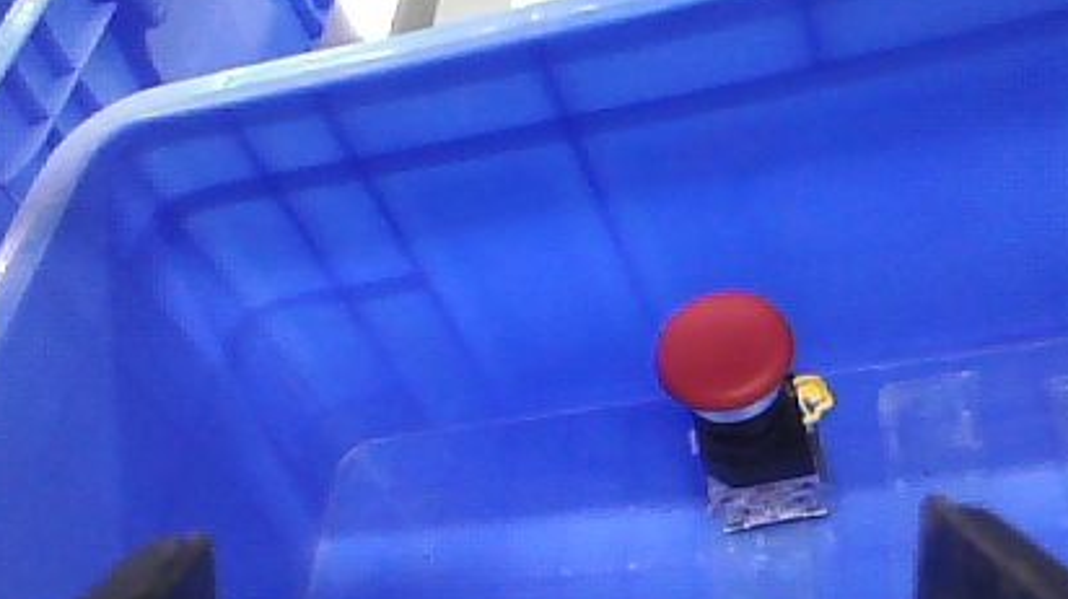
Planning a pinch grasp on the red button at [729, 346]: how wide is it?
37 mm
